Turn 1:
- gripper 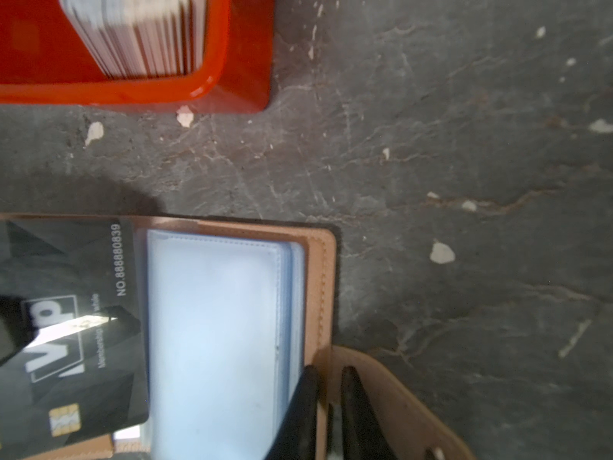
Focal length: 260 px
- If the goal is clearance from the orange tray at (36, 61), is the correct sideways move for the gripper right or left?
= right
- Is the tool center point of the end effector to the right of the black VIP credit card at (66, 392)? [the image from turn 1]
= Yep
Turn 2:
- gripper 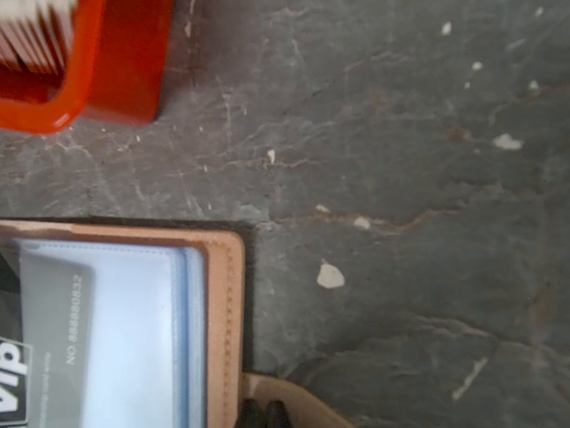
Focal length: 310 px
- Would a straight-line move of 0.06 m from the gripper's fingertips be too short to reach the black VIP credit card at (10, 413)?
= Yep
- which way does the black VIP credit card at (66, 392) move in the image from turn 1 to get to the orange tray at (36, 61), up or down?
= up
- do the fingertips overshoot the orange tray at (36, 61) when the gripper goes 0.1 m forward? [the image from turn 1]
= Yep
